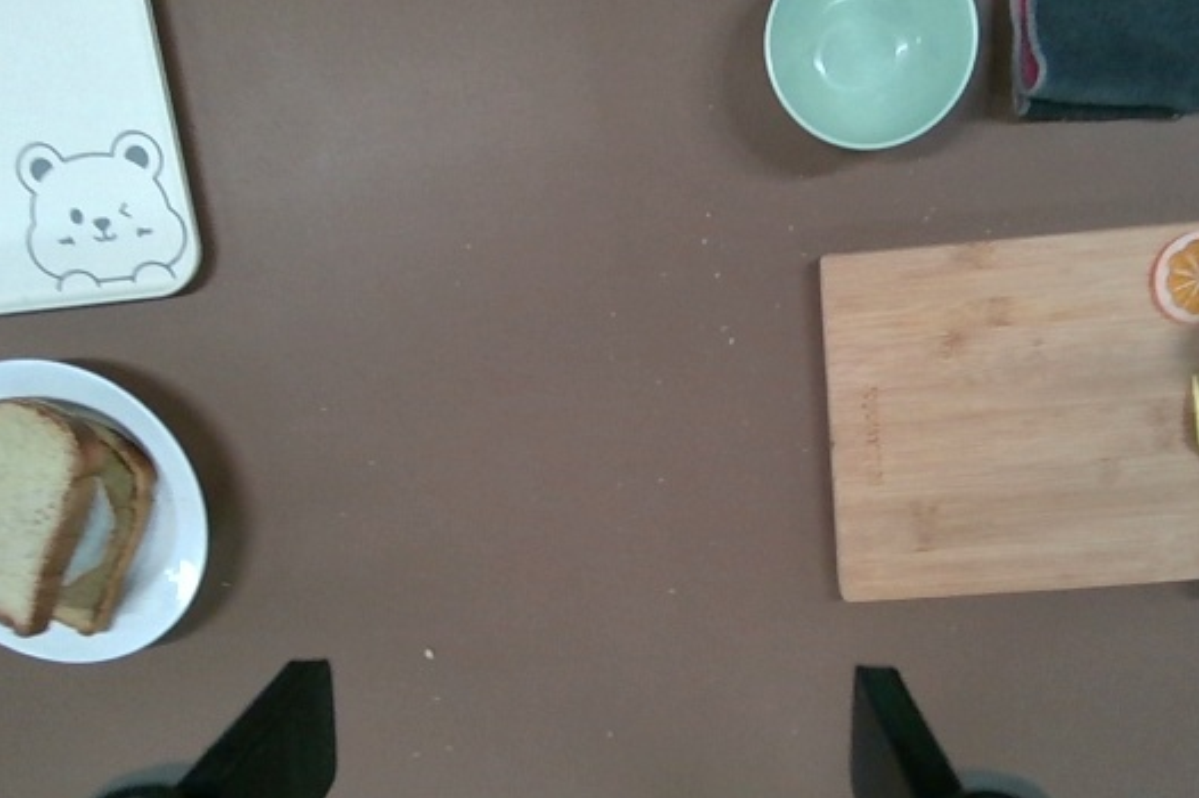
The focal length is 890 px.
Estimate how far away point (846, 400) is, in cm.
57.9
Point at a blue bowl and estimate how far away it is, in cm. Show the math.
Pixel: (874, 14)
Opposite edges: (764, 39), (976, 39)
Size in pixels = 976 − 764 = 212 px
True size ≈ 11.9 cm
Depth = focal length × true size / size in pixels = 890 × 11.9 / 212 = 50.0 cm
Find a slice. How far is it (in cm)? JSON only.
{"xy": [12, 500], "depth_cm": 58.3}
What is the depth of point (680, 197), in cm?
57.5
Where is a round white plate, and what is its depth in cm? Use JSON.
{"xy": [165, 577], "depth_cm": 63.0}
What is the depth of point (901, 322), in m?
0.566
